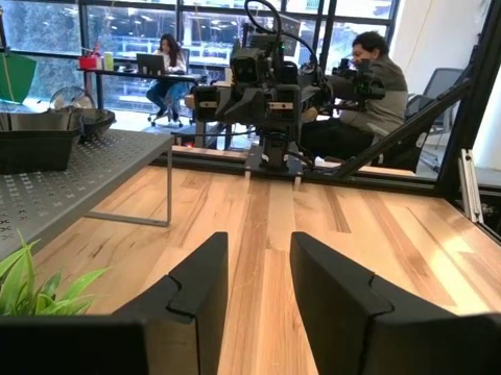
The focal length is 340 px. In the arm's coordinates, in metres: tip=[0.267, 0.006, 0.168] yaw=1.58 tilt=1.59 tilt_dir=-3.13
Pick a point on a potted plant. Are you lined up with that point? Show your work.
Potted plant: pixel (12, 298)
Going straight down, the gripper lands: below the image
Gap right in the image ≈ -0.107 m
Gap up in the image ≈ 0.029 m
Image right, in the arm's axes = (cos(yaw), sin(yaw)) = (cos(1.58), sin(1.58)) = (-0.009, 1.000)
Image up, in the arm's axes = (-sin(yaw), cos(yaw)) = (-1.000, -0.009)
Move = gap right * image right + gap up * image up = -0.107 * (-0.009, 1.000) + 0.029 * (-1.000, -0.009) = (-0.028, -0.107) m
Goal = tip + move = (0.267, 0.006) + (-0.028, -0.107) = (0.239, -0.101) m
Length of the move = sqrt((-0.028)^2 + (-0.107)^2) = 0.111 m
Lined up (within 0.02 m)? 0.111 >= 0.02, so no
